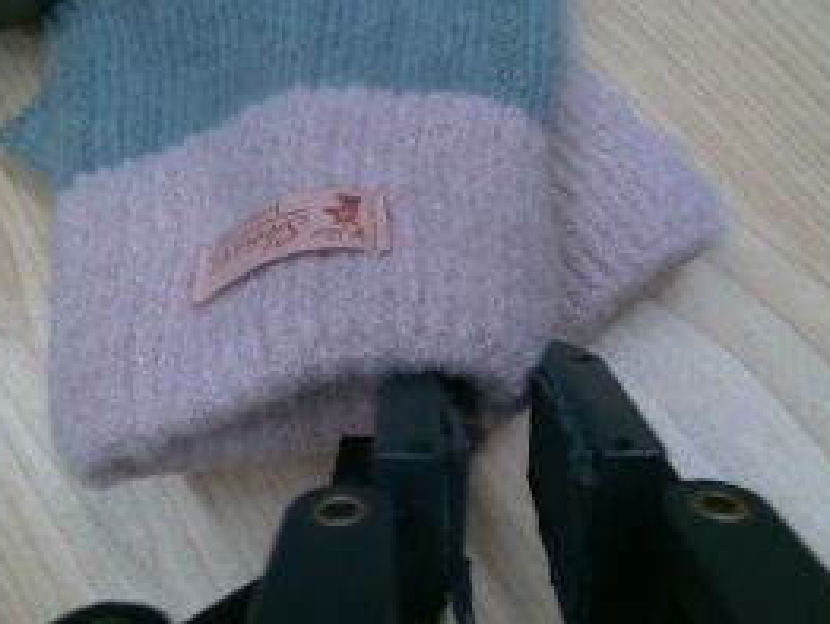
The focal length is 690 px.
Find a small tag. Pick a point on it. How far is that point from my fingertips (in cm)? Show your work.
Where the fingertips would meet: at (481, 388), depth ≈ 11.2 cm
Small tag: at (321, 220), depth ≈ 9.2 cm
Ahead = object depth - fingertip depth = 9.2 - 11.2 = -2.0 cm
Right of the fingertips ≈ -2.3 cm
Down from the fingertips ≈ -2.4 cm
Straight-line distance = √(ahead² + right² + down²) = √((-2.0)² + (-2.3)² + (-2.4)²) = 3.9 cm
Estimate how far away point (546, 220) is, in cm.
10.2
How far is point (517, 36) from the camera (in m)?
0.119
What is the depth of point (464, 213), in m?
0.095
